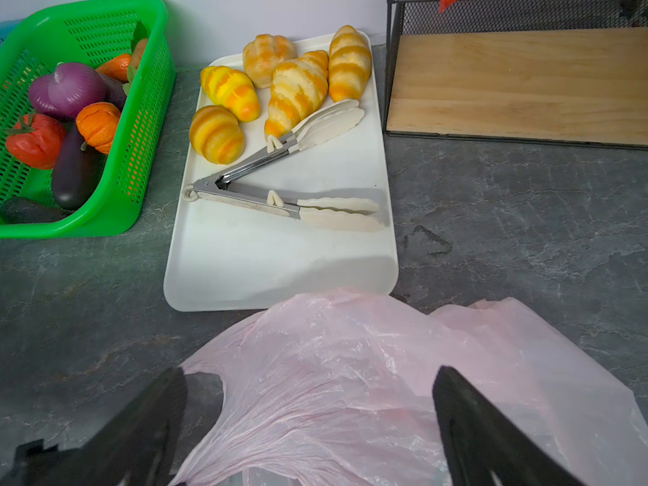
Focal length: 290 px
Prompt: If the green basket at (84, 32) stays put, which way does the white tray at (248, 258) go to reach it, right or left?
[A] right [B] left
Response: [B] left

Prompt: If you use the purple onion at (76, 86) as a reference, is the white tray at (248, 258) on the left or the right in the photo?
[A] left [B] right
Response: [B] right

Prompt: Choose right or left: where is the orange pumpkin at (98, 118) relative to the white tray at (248, 258) in the photo?
[A] left [B] right
Response: [A] left

Prompt: Regarding the picture, is the green basket at (84, 32) down or up from the orange pumpkin at (98, 118)?
[A] up [B] down
Response: [A] up

Prompt: Would the purple onion at (76, 86) be narrow enough for fingers opened to 4 inches?
[A] Yes [B] No
Response: [A] Yes

